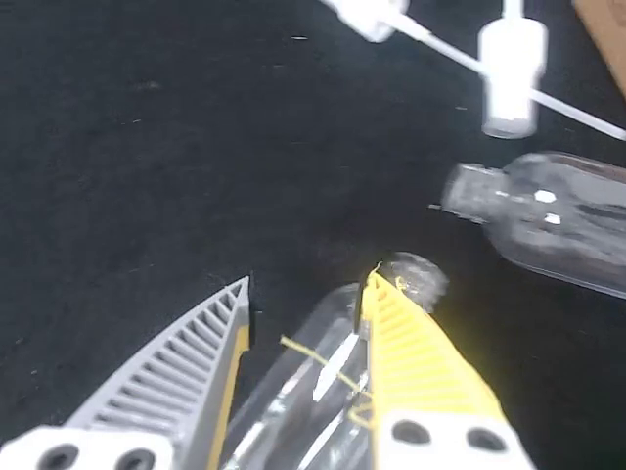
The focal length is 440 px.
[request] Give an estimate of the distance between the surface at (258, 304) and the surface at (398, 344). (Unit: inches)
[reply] My estimate is 3.1 inches.
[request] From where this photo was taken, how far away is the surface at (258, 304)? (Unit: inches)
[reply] It's roughly 6.7 inches from the lens.
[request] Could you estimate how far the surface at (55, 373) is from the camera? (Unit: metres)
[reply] The depth is 0.166 metres.
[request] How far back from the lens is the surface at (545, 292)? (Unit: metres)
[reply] It's about 0.172 metres away.
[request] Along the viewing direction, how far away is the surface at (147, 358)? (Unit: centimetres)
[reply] It's about 9.4 centimetres away.
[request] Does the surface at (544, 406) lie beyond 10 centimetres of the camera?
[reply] Yes.
